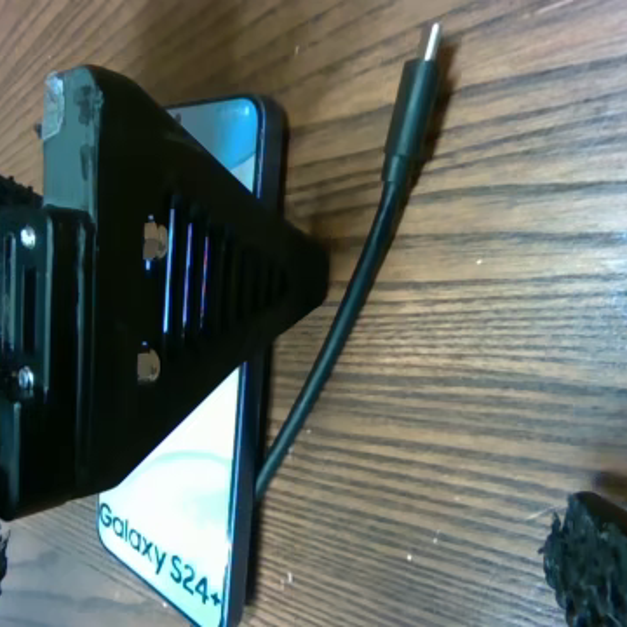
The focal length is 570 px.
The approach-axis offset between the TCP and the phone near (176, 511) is 2.5 inches.
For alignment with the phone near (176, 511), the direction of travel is left.
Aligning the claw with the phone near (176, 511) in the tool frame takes 1.4 inches to the left and 2.3 inches down.
